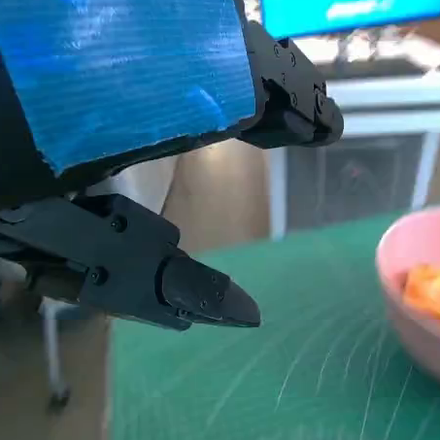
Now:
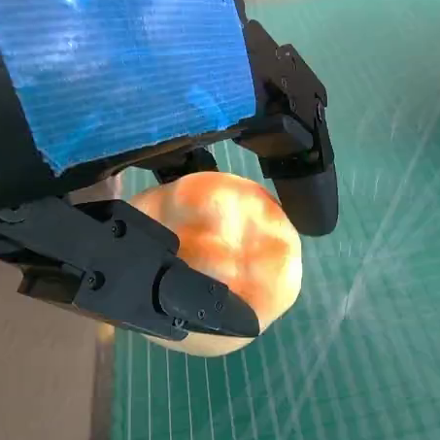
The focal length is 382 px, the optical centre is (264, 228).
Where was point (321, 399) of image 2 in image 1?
out of view
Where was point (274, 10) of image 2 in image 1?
[232, 255]
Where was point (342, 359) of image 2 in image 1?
out of view
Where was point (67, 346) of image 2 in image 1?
out of view
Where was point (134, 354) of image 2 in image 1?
out of view
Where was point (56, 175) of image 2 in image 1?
on the gripper
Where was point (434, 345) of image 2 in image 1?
out of view
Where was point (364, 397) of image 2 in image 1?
out of view
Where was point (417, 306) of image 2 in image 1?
out of view
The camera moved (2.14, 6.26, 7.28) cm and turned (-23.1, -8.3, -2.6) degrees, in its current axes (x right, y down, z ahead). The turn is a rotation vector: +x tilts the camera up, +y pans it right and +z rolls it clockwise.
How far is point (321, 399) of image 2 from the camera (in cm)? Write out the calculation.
Match in image 1: out of view, so can't triangulate
Depth by eye ≈ 17.5 cm
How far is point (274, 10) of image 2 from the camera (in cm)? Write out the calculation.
Match in image 1: (232, 255)
Lens distortion: small
Corrected for the turn = (232, 255) rotated by (23.1, 8.3, 2.6) degrees = (290, 96)
Parallax in y = 96 − 10 = 86 px
Pixels from centre = 96 − 228 = -132 px
Depth = (focal length × move down − pixels from centre × move ahead) ÷ parallax = (382 × 6.26 − (-132) × 7.28) ÷ 86 = (2391.32 − (-960.96)) ÷ 86 = 3352.28 ÷ 86 = 39.0 cm
